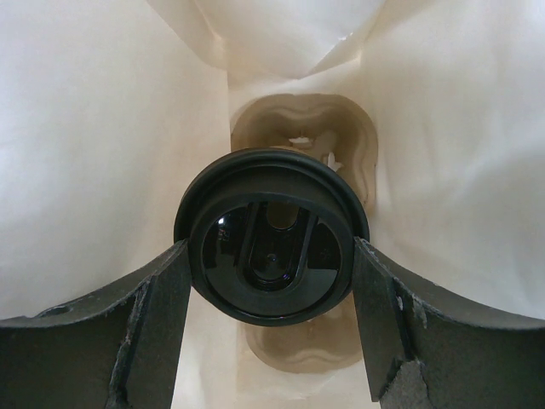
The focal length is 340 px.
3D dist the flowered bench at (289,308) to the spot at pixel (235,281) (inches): not visible
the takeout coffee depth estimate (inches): 6.0
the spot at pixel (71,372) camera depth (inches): 2.4
